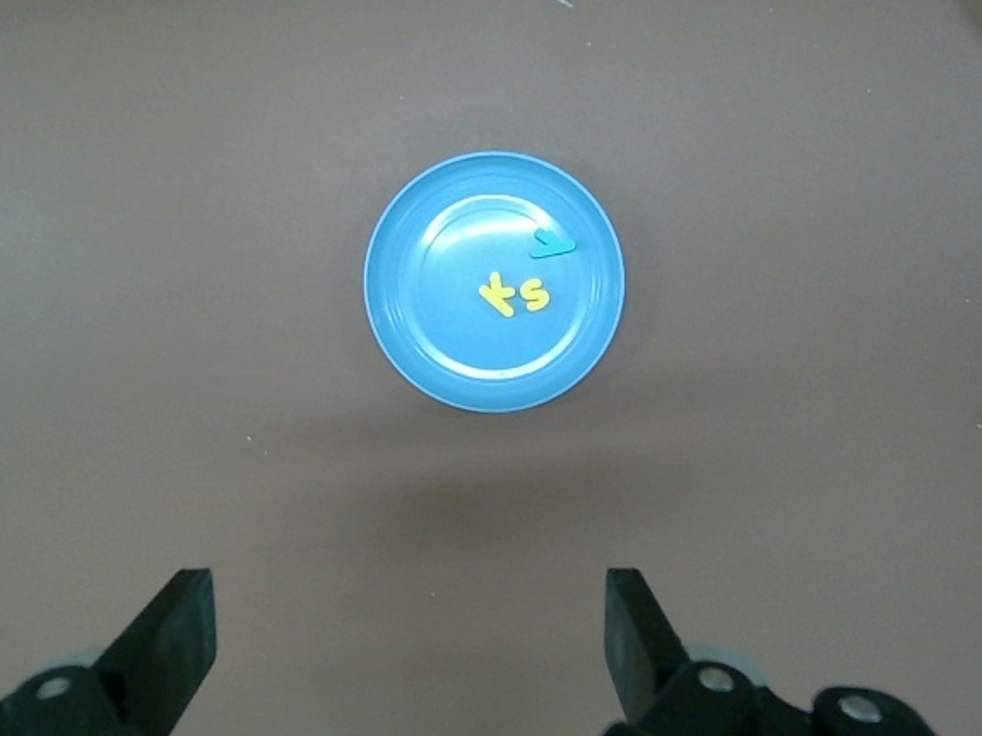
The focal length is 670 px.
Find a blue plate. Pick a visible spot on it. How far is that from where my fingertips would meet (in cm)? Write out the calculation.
Where the fingertips would meet: at (412, 583), depth ≈ 16.4 cm
Blue plate: at (495, 281), depth ≈ 52.0 cm
Forward = object depth - fingertip depth = 52.0 - 16.4 = 35.6 cm
Right of the fingertips ≈ 4.3 cm
Down from the fingertips ≈ -10.2 cm
Straight-line distance = sqrt(forward^2 + right^2 + down^2) = sqrt(35.6^2 + 4.3^2 + (-10.2)^2) = 37.3 cm
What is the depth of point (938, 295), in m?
0.51
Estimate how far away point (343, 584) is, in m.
0.56
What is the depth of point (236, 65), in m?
0.52
